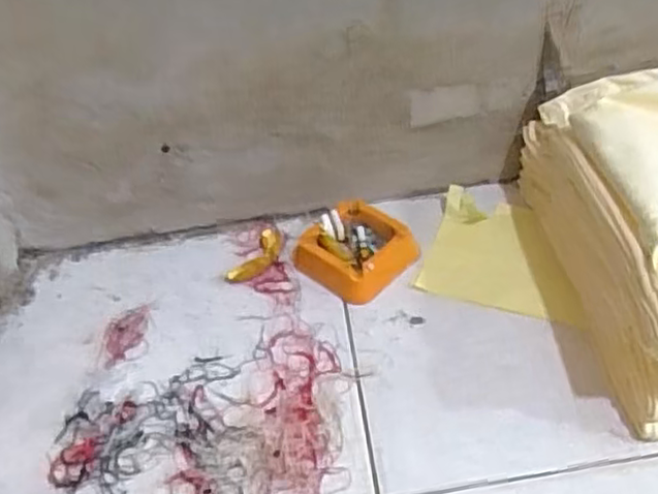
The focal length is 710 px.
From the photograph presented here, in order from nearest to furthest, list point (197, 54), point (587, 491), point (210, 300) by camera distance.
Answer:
point (587, 491), point (197, 54), point (210, 300)

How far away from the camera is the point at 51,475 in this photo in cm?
65.1

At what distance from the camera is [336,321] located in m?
0.74

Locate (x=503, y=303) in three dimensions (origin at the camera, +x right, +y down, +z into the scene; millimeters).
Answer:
(182, 59, 732)

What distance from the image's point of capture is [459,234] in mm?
809

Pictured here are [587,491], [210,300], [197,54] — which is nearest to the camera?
[587,491]

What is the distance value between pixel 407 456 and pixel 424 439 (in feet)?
0.07

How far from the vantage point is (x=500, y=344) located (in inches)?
27.53

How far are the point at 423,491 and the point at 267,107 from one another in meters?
0.41

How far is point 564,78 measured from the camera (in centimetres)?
75.0

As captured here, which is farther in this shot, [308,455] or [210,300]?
[210,300]

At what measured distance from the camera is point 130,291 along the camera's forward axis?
79.7 centimetres

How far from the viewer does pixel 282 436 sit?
64.9cm

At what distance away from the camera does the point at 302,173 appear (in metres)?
0.83

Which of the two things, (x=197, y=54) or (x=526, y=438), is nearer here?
(x=526, y=438)

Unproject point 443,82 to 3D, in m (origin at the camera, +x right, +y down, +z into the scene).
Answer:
(0.122, -0.176, 0.753)

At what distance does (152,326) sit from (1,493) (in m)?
0.21

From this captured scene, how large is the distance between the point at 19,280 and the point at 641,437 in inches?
26.46

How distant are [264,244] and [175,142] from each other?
0.15m

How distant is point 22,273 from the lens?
2.718 feet

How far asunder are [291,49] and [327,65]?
0.04 metres

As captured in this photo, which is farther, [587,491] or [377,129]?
[377,129]

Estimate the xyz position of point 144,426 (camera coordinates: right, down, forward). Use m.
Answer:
(-0.172, 0.167, 0.670)
